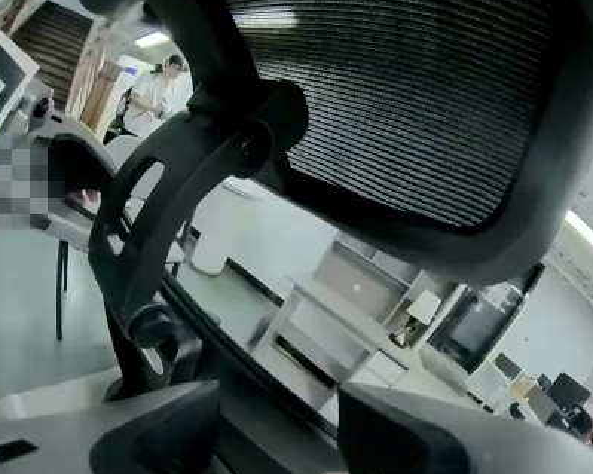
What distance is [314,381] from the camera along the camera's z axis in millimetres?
1601

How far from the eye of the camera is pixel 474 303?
341.7 centimetres

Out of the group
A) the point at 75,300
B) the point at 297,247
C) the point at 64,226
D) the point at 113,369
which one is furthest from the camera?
the point at 297,247

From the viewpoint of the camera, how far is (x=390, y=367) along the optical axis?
1.095m

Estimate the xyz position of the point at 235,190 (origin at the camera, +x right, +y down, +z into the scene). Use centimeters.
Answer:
(-44.4, -35.0, 163.7)

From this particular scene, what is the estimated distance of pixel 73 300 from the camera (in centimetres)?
73.8

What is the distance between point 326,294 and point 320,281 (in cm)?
23.6

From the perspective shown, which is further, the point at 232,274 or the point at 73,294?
the point at 232,274

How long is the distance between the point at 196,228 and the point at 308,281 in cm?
150.5

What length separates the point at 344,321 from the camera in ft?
3.997

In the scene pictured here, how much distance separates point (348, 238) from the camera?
65.13 inches

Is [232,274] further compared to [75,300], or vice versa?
[232,274]

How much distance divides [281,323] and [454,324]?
3.714 m

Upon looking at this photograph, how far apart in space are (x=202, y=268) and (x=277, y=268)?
62.6cm

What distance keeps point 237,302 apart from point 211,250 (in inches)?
18.36

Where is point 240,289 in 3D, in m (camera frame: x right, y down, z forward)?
(-0.484, 0.442, 1.851)

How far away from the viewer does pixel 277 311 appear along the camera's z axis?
6.088 ft

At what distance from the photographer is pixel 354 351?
4.954 ft

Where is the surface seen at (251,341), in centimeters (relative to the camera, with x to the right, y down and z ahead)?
(-29.8, 70.5, 139.8)

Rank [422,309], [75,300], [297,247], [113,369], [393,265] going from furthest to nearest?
[297,247] > [393,265] > [422,309] > [75,300] > [113,369]

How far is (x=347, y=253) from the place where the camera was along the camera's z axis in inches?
65.81

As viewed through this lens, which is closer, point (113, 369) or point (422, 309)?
point (113, 369)

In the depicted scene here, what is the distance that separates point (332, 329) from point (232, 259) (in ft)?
3.756
